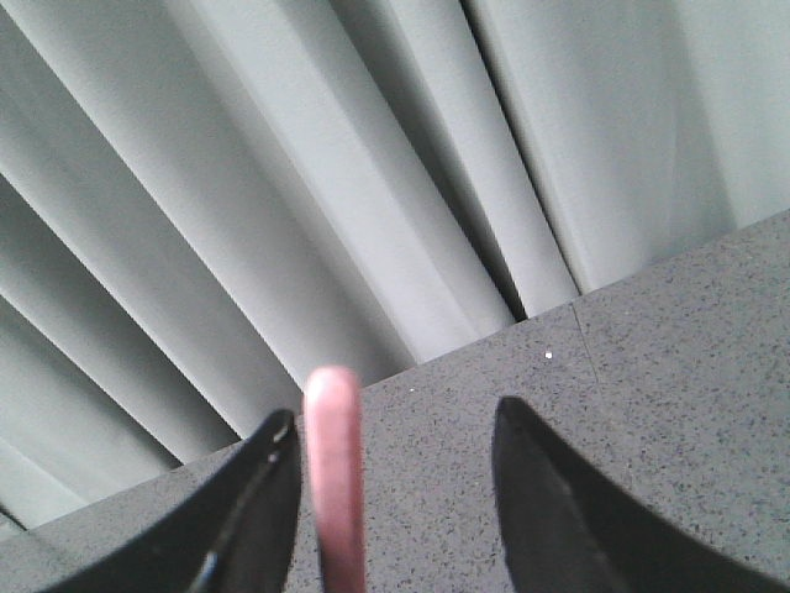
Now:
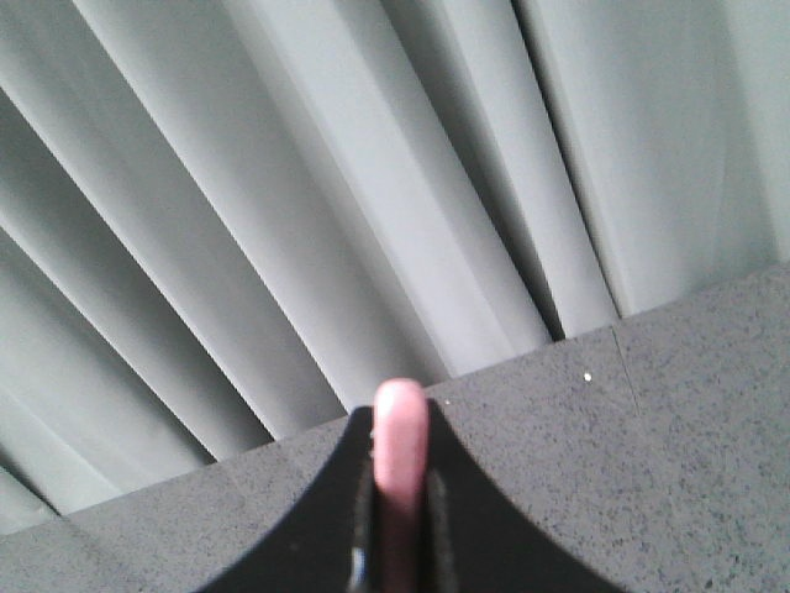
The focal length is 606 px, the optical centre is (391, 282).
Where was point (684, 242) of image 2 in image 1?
[639, 216]
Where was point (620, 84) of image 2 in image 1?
[565, 57]
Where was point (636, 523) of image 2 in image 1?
hidden
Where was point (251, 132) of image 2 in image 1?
[194, 123]
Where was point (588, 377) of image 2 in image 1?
[549, 355]
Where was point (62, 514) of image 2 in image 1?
[28, 529]
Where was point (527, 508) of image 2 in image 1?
[489, 491]
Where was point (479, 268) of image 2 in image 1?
[437, 252]
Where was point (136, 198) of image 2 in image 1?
[80, 197]
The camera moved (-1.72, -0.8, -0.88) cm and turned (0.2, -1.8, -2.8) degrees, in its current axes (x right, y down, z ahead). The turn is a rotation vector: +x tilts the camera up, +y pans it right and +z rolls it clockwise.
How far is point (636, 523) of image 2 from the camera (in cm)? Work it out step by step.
Match in image 1: hidden, so can't triangulate
Depth ≈ 30.6 cm
